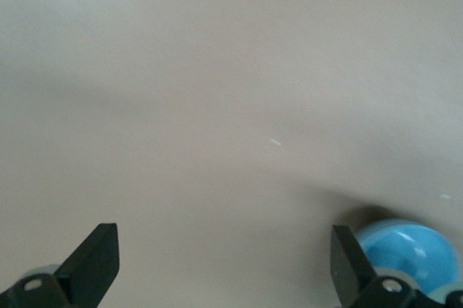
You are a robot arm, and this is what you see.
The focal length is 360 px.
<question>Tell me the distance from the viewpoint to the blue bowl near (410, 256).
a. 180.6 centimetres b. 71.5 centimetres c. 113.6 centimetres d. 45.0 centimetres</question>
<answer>d.</answer>
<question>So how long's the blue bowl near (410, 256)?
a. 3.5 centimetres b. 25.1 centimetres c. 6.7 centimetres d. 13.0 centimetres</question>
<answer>d.</answer>
